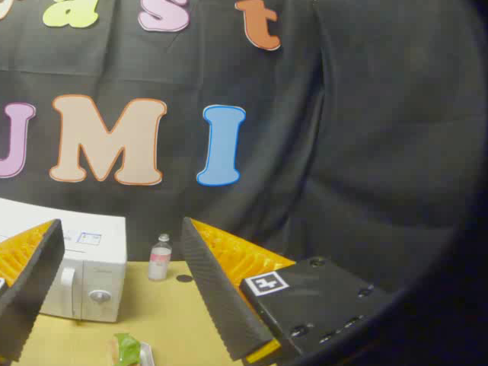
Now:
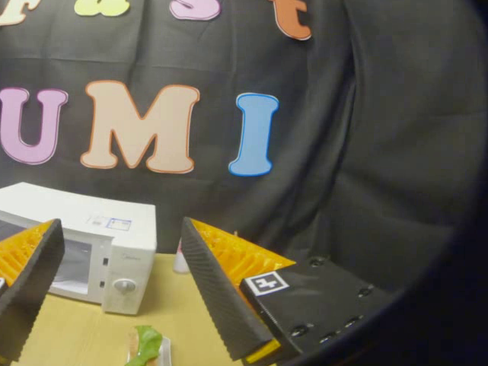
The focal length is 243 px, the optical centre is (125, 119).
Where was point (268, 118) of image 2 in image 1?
[235, 129]
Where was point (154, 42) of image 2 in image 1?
[121, 54]
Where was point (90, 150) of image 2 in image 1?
[58, 163]
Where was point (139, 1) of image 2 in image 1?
[108, 12]
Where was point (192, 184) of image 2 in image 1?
[160, 195]
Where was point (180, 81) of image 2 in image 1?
[147, 94]
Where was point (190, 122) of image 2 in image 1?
[157, 134]
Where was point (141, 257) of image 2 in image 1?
[112, 270]
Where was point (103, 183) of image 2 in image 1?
[72, 197]
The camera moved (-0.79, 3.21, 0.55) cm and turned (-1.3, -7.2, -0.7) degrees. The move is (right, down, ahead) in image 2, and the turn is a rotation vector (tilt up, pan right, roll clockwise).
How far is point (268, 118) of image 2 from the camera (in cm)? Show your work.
Same point in image 1: (235, 129)
Lens distortion: too large to triangulate
Depth by eye ≈ 74.4 cm
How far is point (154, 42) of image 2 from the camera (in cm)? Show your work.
Same point in image 1: (121, 54)
Lens distortion: too large to triangulate
Depth by eye ≈ 83.3 cm
